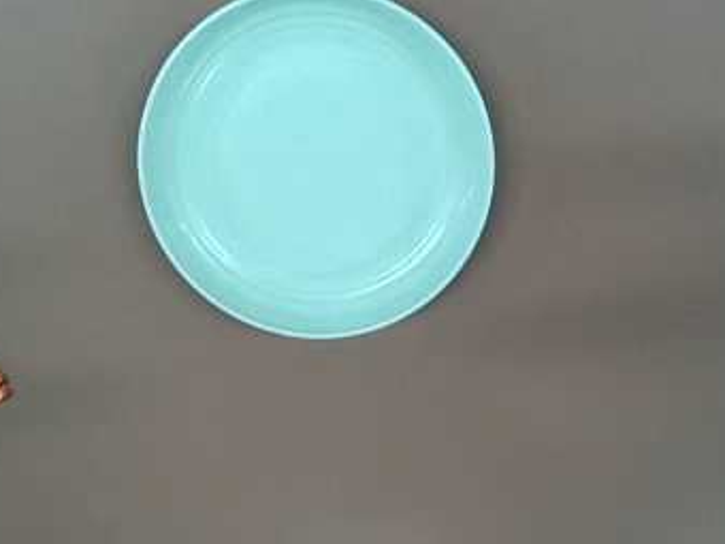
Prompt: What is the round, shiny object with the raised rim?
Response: a turquoise plate

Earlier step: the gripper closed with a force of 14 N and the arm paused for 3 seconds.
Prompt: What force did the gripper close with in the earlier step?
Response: 14 N

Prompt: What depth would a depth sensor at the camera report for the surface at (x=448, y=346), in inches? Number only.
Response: 20.5

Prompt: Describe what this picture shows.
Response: An empty turquoise plate sits on a plain greyish-brown surface, with a small part of a coppery-orange object showing at the left edge.

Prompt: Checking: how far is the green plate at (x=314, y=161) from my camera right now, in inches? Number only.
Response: 19.0

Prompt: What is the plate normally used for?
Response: It is used for serving and eating food.

